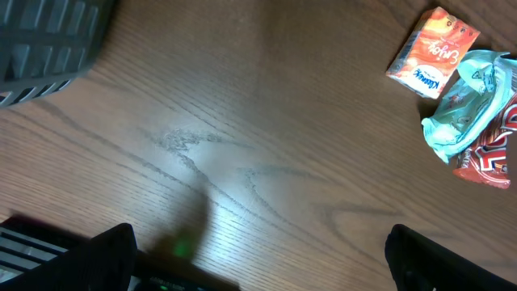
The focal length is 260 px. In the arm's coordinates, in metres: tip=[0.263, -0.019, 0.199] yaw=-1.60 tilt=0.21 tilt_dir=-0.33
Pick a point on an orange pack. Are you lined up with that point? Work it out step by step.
Orange pack: at (442, 37)
Spot straight below the gripper: (247, 127)
Error right in the image ≈ 0.187 m
Error up in the image ≈ 0.097 m
Image right, in the arm's axes = (cos(yaw), sin(yaw)) = (cos(-1.60), sin(-1.60)) = (-0.029, -1.000)
Image up, in the arm's axes = (-sin(yaw), cos(yaw)) = (1.000, -0.029)
Move = error right × image right + error up × image up = 0.187 × (-0.029, -1.000) + 0.097 × (1.000, -0.029) = (0.092, -0.190) m
New position = tip + move = (0.263, -0.019) + (0.092, -0.190) = (0.355, -0.209) m
Length of the move = √(0.092² + (-0.190)²) = 0.211 m
Lined up (within 0.02 m)? 0.211 ≥ 0.02, so no
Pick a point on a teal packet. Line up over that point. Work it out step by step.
Teal packet: at (480, 94)
Spot straight below the gripper: (247, 127)
Error right in the image ≈ 0.238 m
Error up in the image ≈ 0.043 m
Image right, in the arm's axes = (cos(yaw), sin(yaw)) = (cos(-1.60), sin(-1.60)) = (-0.029, -1.000)
Image up, in the arm's axes = (-sin(yaw), cos(yaw)) = (1.000, -0.029)
Move = error right × image right + error up × image up = 0.238 × (-0.029, -1.000) + 0.043 × (1.000, -0.029) = (0.036, -0.239) m
New position = tip + move = (0.263, -0.019) + (0.036, -0.239) = (0.299, -0.258) m
Length of the move = √(0.036² + (-0.239)²) = 0.242 m
Lined up before moving (within 0.02 m)? 0.242 ≥ 0.02, so no
